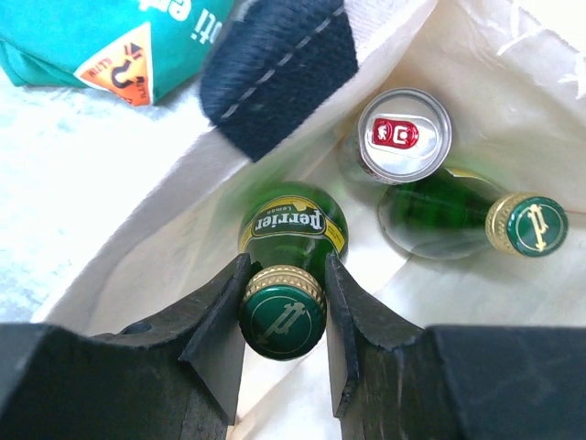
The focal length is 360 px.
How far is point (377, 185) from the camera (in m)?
0.321
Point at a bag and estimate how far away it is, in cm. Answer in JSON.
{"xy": [286, 86], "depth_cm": 7.9}
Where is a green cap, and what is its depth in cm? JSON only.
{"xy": [281, 318], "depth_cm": 11.8}
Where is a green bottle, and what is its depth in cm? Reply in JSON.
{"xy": [294, 225], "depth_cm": 15.7}
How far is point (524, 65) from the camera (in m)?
0.113
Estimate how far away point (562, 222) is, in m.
0.143
